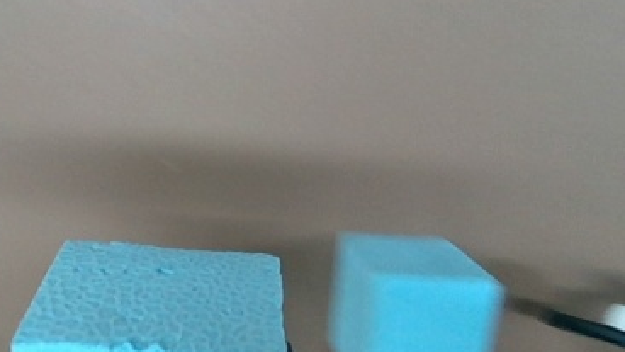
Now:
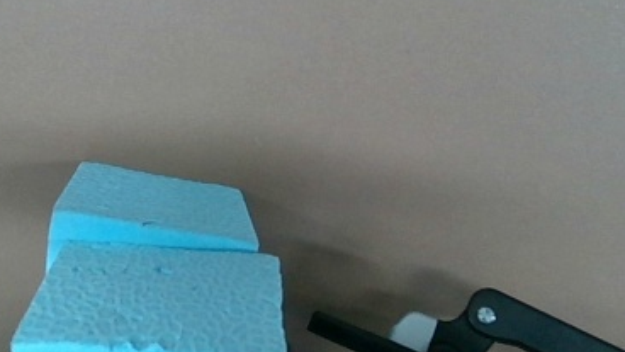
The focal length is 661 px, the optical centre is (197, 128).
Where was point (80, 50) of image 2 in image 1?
[343, 163]
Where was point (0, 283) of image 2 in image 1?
[296, 325]
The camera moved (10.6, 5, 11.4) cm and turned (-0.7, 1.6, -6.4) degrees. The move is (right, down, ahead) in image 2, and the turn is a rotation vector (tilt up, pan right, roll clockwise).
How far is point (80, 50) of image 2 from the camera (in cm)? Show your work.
Same point in image 1: (343, 163)
Lens distortion: small
Without the rotation = (343, 163) rotated by (0.7, -1.6, 6.4) degrees = (319, 170)
Parallax in x = 319 - 80 = 239 px
Pixels from centre = 319 - 197 = 122 px
Depth = (focal length · move right - pixels from centre · move ahead) / parallax = (661 · 10.6 - 122 · 11.4) / 239 = (7006.6 - 1390.8) / 239 = 5615.8 / 239 = 23.5 cm
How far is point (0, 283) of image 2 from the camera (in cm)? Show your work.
Same point in image 1: (296, 325)
Lens distortion: small
Without the rotation = (296, 325) rotated by (0.7, -1.6, 6.4) degrees = (255, 324)
Parallax in x = 255 - 0 = 255 px
Pixels from centre = 255 - 197 = 58 px
Depth = (focal length · move right - pixels from centre · move ahead) / parallax = (661 · 10.6 - 58 · 11.4) / 255 = (7006.6 - 661.2) / 255 = 6345.4 / 255 = 24.9 cm
